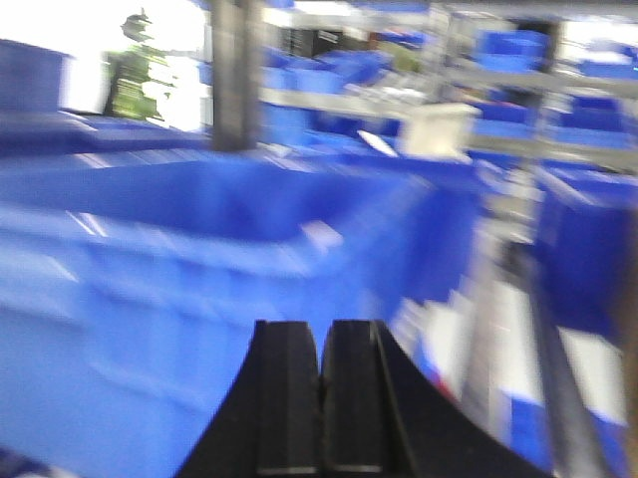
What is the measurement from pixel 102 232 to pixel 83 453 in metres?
0.14

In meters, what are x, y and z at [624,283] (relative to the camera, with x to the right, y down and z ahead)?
(0.354, 0.067, 0.575)

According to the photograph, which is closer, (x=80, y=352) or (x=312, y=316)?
(x=312, y=316)

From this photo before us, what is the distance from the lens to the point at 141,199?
56.1 cm

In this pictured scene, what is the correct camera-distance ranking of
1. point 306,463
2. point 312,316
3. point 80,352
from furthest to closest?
point 80,352
point 312,316
point 306,463

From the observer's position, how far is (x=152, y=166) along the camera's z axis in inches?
23.03

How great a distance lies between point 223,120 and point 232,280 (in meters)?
0.72

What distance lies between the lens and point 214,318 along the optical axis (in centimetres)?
23.4

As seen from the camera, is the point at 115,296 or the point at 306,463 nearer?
the point at 306,463

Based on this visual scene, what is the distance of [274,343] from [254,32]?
895 millimetres

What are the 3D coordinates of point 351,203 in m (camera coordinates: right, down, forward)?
(0.041, -0.028, 0.631)

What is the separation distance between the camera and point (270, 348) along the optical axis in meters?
0.10

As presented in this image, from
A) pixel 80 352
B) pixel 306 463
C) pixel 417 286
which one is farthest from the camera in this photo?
pixel 417 286

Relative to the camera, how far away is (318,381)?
0.10 meters

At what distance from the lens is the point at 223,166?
26.65 inches

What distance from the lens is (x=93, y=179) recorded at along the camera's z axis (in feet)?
1.58

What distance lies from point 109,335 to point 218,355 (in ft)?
0.20

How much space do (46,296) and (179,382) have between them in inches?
3.22

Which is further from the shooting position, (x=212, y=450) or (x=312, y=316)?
(x=312, y=316)

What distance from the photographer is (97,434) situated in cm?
28.1

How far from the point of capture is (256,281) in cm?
22.2

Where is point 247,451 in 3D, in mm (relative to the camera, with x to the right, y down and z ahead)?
(-11, 35, 77)

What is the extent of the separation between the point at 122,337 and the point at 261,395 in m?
0.19
